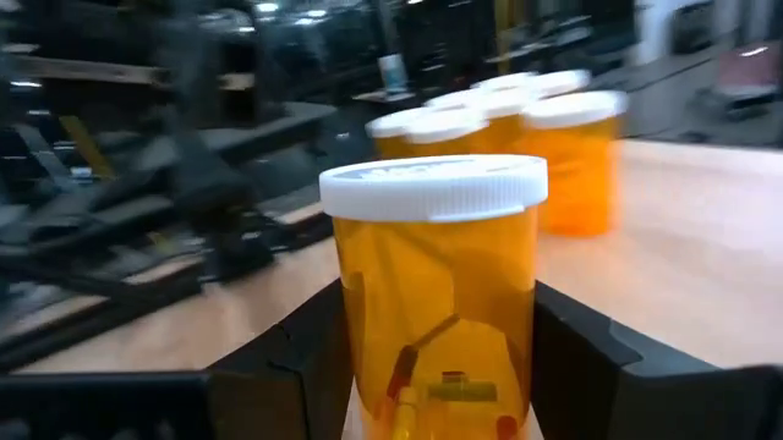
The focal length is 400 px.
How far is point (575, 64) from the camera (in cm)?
359.9
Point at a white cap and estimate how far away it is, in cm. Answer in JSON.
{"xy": [477, 187], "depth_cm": 6.9}
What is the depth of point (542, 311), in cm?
8.2
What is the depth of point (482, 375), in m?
0.082
